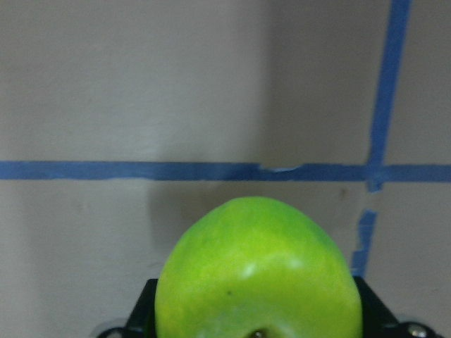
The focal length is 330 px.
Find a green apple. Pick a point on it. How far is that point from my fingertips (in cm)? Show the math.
Where the fingertips would meet: at (252, 287), depth ≈ 16.0 cm
Green apple: at (256, 271), depth ≈ 10.7 cm
Forward = object depth − fingertip depth = 10.7 − 16.0 = -5.3 cm
Right of the fingertips ≈ -0.3 cm
Down from the fingertips ≈ -2.4 cm
Straight-line distance = √(forward² + right² + down²) = √((-5.3)² + (-0.3)² + (-2.4)²) = 5.8 cm
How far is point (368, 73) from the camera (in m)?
0.17
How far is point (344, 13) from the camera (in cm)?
16.1
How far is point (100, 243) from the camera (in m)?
0.19
